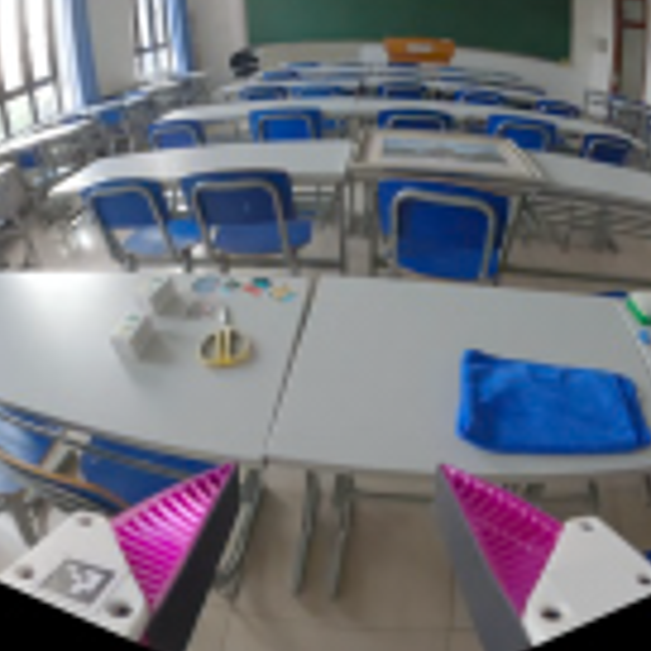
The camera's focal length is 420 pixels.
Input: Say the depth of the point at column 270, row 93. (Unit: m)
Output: 2.75 meters
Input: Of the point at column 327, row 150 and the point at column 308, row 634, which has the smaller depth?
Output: the point at column 308, row 634
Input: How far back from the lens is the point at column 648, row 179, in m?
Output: 1.29 meters
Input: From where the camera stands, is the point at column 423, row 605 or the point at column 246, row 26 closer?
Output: the point at column 423, row 605
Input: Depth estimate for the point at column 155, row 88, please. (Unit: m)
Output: 4.13 meters
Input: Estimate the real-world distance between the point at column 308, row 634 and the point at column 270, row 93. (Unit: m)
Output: 3.17 meters
